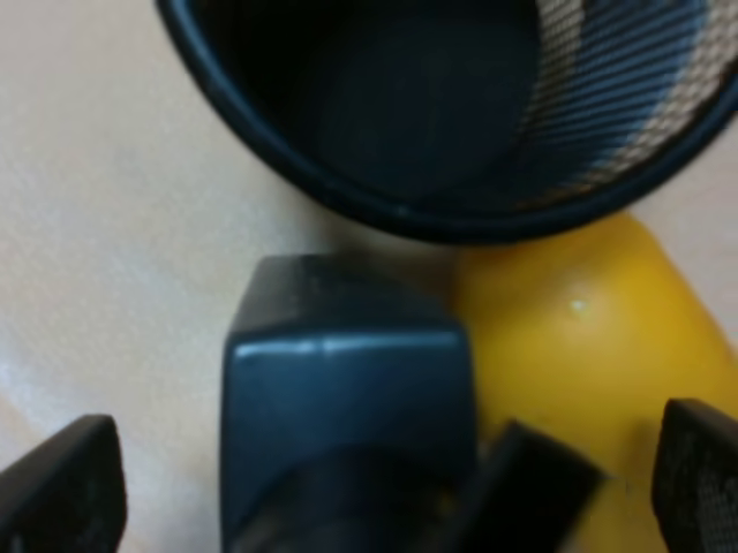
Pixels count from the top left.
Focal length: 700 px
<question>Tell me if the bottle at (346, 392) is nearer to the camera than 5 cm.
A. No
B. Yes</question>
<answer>A</answer>
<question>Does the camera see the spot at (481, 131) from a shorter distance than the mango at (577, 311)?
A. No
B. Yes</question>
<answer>A</answer>
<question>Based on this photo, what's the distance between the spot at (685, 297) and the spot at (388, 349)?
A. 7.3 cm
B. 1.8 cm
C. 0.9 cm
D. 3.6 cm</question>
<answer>A</answer>
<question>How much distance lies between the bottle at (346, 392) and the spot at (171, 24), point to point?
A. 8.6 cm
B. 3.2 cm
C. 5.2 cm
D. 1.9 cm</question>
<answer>C</answer>
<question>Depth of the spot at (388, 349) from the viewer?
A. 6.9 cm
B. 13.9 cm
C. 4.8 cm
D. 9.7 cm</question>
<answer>D</answer>
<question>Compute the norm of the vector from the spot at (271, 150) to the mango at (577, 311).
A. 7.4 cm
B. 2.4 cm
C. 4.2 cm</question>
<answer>A</answer>
